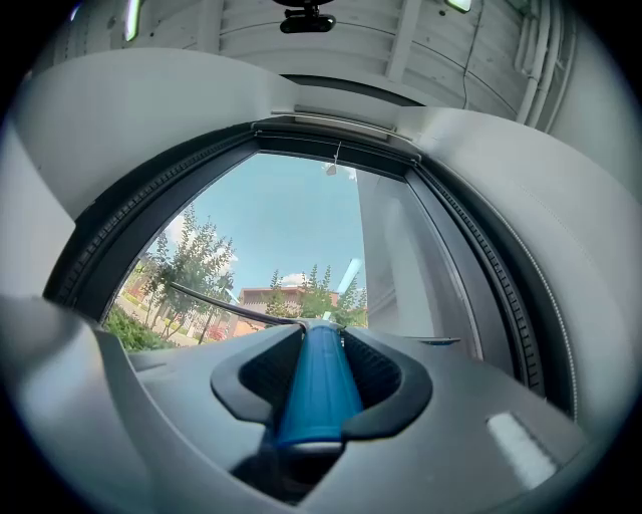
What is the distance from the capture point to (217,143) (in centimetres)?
33.2

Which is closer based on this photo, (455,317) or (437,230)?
(455,317)

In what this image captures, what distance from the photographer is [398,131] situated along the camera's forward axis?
32.96 inches

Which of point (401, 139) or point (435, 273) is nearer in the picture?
point (435, 273)

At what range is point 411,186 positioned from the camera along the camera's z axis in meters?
0.512

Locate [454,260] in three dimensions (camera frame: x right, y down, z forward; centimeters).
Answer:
(29.2, 1.7, 28.0)

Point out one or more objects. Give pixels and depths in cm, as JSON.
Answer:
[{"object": "blue handle", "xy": [312, 387], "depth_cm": 5.6}]

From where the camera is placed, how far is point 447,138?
38.7cm

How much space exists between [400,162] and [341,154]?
235 mm

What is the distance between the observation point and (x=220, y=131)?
0.337 metres

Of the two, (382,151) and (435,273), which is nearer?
(435,273)

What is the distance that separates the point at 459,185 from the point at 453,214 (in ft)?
0.397

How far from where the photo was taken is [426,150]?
1.728ft

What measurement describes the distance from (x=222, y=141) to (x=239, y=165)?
0.354 feet

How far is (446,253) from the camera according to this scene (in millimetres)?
312

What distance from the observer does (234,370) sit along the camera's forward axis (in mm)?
43

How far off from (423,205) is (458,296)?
0.305 m

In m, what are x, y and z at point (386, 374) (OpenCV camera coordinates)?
(0.029, 0.057, 0.057)
